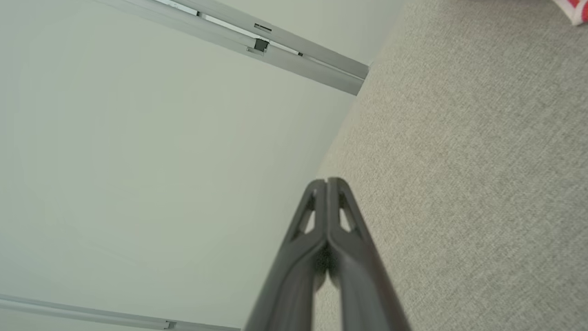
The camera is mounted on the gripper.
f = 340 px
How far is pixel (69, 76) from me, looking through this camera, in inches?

Approximately 28.9 in.

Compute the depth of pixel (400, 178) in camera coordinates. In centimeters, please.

Approximately 26.0 cm.

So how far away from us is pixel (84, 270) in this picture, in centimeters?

Approximately 105.8 cm.

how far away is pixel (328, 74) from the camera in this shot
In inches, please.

Approximately 29.6 in.

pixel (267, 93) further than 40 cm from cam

Yes.

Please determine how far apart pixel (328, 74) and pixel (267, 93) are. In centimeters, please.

Approximately 14.4 cm.

